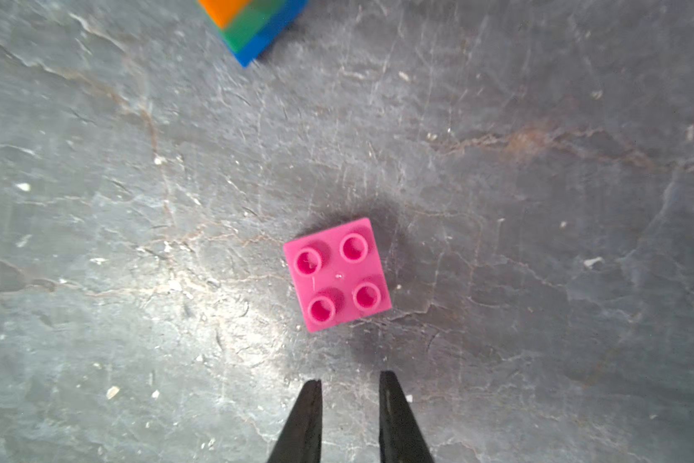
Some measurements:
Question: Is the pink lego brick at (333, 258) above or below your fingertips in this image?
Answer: above

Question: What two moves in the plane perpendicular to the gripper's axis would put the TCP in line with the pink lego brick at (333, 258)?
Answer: left: 0.2 inches; up: 1.6 inches

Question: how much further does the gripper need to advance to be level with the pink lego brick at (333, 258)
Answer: 0.9 inches

